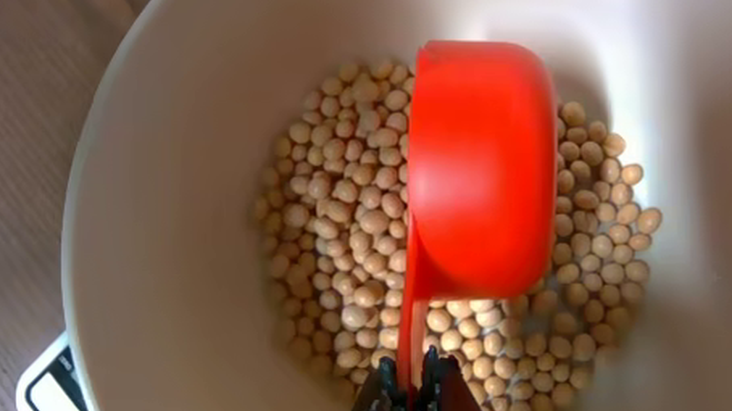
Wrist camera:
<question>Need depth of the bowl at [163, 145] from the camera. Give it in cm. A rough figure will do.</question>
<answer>12cm.</answer>
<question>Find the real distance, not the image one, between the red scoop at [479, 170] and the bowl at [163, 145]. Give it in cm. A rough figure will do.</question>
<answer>7cm.</answer>
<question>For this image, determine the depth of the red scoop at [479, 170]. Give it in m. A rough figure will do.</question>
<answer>0.10m.</answer>
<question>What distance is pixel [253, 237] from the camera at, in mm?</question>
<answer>155mm.</answer>
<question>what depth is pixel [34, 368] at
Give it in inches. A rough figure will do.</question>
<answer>8in.</answer>
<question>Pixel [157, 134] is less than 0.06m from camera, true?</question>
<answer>No.</answer>
